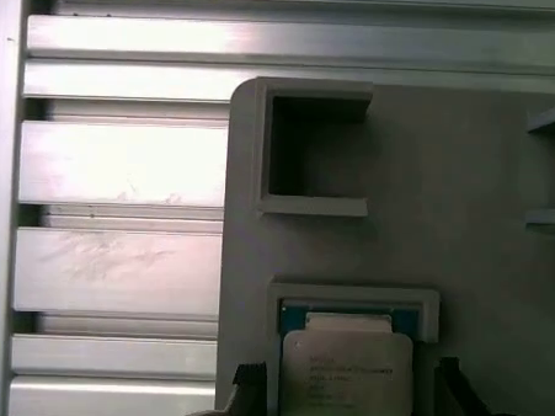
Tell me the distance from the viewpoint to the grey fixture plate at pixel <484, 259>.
About 0.170 m.

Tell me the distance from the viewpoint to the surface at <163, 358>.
About 0.187 m.

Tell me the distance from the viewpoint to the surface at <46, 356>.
About 0.191 m.

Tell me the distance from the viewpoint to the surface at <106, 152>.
About 0.188 m.

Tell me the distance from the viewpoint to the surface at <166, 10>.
About 0.187 m.

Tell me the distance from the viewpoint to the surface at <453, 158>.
About 0.170 m.

